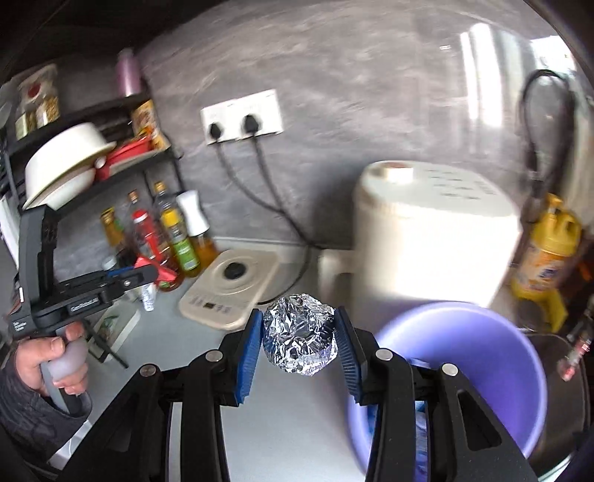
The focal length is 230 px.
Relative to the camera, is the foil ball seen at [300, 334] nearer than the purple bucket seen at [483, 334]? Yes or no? yes
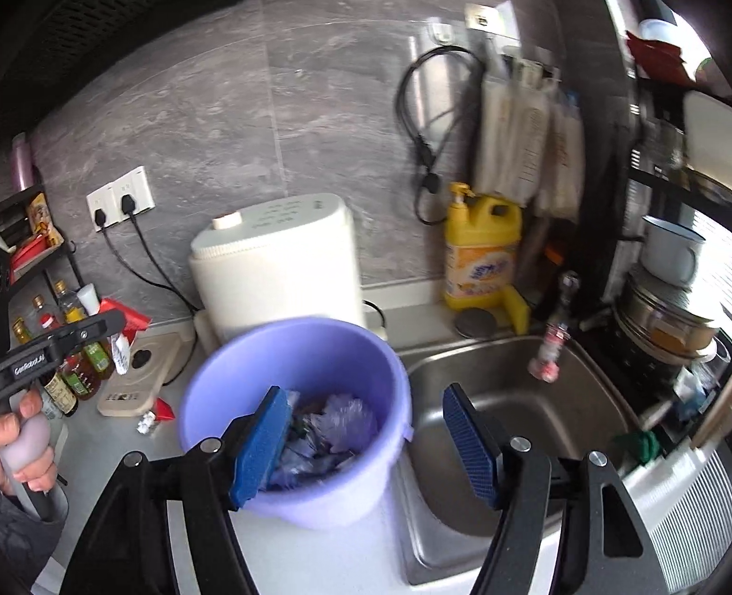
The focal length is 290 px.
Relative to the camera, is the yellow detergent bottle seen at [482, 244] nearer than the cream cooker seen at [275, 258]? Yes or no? no
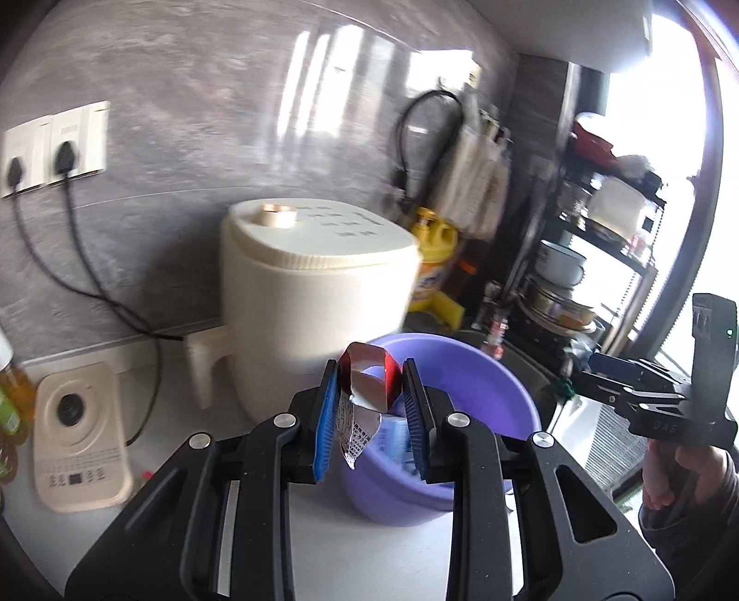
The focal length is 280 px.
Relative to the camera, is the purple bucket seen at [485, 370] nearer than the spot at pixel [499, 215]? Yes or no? yes
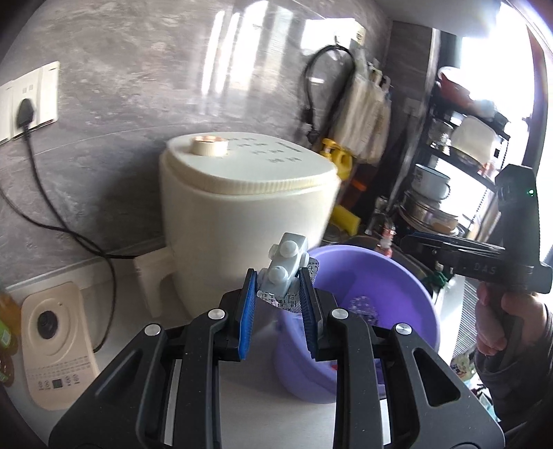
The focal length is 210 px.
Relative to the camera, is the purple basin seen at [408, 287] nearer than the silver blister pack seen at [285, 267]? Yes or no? no
